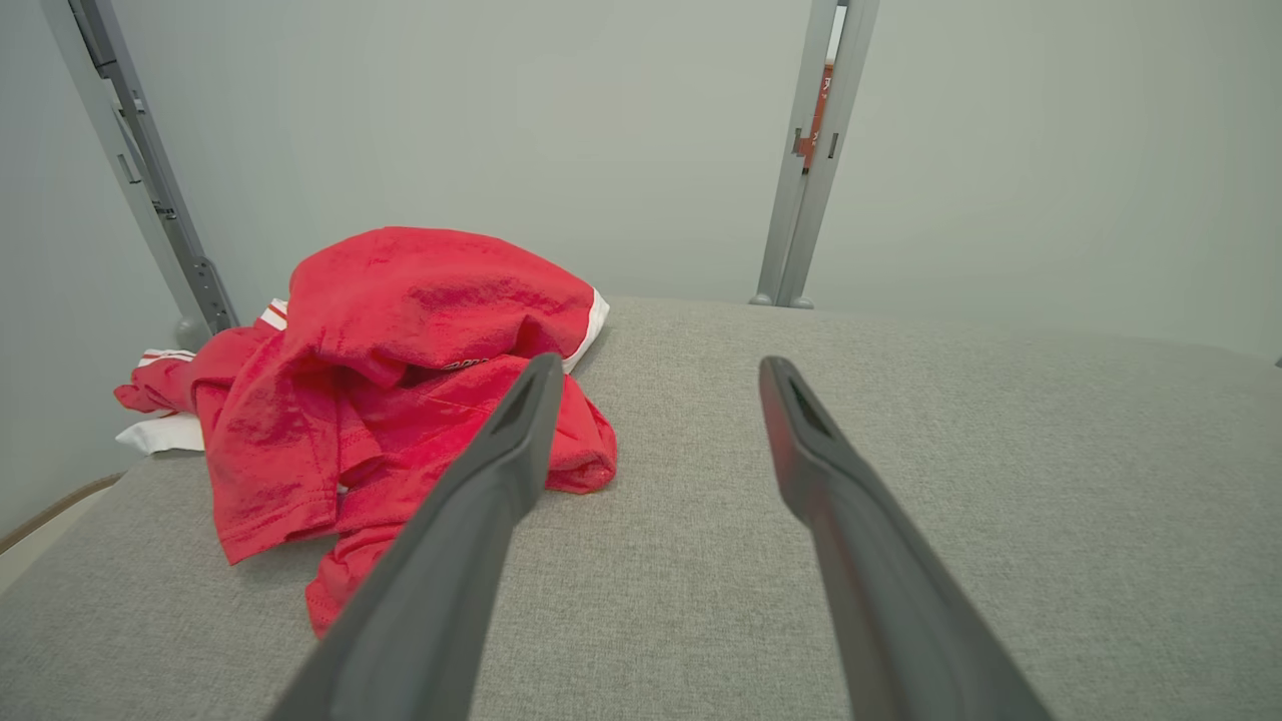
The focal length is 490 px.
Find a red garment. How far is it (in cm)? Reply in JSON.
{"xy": [345, 394], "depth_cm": 26.8}
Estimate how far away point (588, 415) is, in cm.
29.2
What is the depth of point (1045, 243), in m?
0.73
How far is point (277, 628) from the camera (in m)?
0.22
